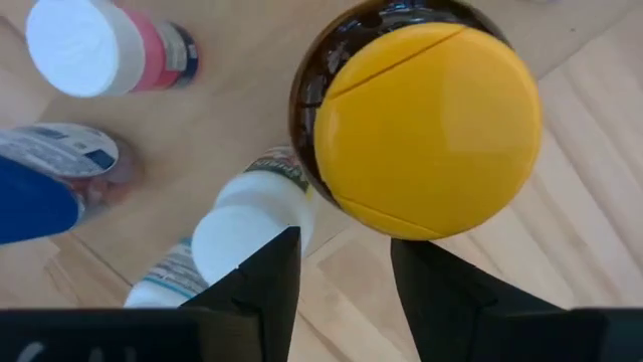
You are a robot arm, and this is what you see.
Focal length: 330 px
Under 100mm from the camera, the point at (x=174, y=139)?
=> no
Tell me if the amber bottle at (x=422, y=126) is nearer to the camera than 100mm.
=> yes
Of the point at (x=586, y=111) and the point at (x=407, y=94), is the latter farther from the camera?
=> no
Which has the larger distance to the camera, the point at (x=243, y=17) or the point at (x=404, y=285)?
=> point at (x=243, y=17)
